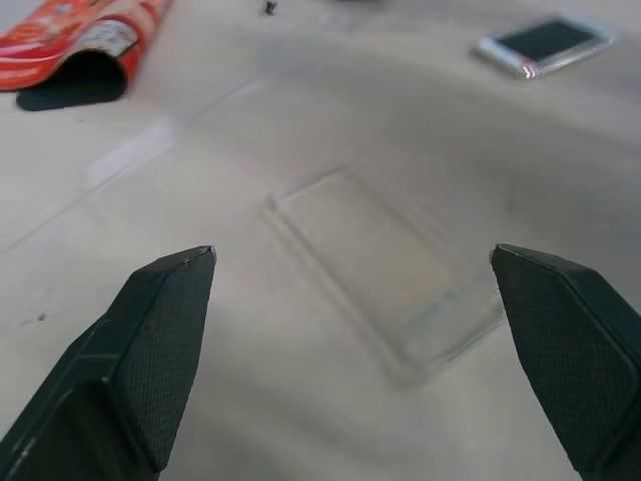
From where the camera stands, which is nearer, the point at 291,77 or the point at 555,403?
the point at 555,403

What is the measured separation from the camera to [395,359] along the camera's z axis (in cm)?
15.1

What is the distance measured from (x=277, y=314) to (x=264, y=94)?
0.169m

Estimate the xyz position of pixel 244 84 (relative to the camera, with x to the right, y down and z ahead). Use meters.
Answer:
(-0.053, -0.111, 0.276)

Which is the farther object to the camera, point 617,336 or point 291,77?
point 291,77

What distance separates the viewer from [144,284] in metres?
0.071

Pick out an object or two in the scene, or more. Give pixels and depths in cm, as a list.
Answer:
- phone (543, 43): 30.3 cm
- case (386, 271): 17.9 cm

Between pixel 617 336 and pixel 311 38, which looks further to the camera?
pixel 311 38

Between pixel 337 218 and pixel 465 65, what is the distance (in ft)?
0.588

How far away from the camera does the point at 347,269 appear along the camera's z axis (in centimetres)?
18.0

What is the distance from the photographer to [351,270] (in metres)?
0.179

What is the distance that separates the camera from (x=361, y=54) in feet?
0.987

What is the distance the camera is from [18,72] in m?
0.265

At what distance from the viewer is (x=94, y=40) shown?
0.250m

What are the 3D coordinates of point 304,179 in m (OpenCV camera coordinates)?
(-0.008, -0.034, 0.216)

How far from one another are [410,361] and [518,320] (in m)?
0.068

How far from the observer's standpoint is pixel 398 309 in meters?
0.166
